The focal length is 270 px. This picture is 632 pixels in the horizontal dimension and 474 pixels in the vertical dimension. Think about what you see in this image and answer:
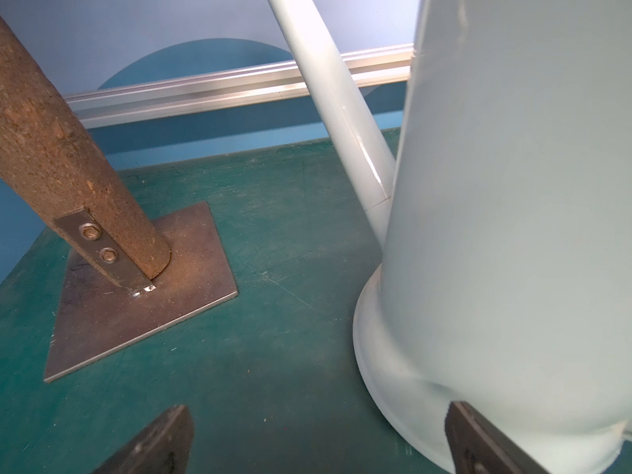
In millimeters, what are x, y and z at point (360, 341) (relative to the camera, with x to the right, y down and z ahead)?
(27, 61, 161)

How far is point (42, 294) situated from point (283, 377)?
0.23 meters

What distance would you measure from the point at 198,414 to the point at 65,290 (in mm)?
170

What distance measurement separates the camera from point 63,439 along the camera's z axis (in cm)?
15.4

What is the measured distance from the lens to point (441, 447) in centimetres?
12.1

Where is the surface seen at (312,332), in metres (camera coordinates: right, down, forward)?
(-0.002, 0.063, 0.183)

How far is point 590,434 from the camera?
0.338 feet

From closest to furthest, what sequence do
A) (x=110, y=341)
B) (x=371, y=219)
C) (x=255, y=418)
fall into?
(x=371, y=219) → (x=255, y=418) → (x=110, y=341)

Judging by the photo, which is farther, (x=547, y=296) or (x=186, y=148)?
(x=186, y=148)

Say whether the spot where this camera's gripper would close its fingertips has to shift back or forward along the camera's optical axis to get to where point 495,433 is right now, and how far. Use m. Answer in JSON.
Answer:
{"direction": "back", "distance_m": 0.020}

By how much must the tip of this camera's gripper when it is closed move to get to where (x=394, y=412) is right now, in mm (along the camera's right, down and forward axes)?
(40, 32, 44)

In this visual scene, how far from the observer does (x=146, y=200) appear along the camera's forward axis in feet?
1.01

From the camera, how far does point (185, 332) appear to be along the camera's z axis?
192 mm

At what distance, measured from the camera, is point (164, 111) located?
0.32 meters

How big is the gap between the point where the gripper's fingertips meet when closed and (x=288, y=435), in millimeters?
72

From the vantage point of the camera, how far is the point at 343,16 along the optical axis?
32.3cm

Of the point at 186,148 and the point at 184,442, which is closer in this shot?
the point at 184,442

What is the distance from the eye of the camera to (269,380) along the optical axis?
0.539ft

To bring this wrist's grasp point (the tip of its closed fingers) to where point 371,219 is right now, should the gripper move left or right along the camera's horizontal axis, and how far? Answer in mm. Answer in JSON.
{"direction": "right", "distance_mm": 25}

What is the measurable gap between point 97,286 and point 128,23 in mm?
277

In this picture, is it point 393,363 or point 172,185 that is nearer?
point 393,363

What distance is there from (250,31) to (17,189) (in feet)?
0.91

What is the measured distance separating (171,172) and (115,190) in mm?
166

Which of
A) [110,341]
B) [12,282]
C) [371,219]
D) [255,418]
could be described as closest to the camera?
[371,219]

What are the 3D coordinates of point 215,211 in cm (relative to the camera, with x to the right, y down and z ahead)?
(-10.6, -2.4, 28.2)

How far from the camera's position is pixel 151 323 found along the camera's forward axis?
0.20 meters

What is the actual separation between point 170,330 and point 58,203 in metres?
0.10
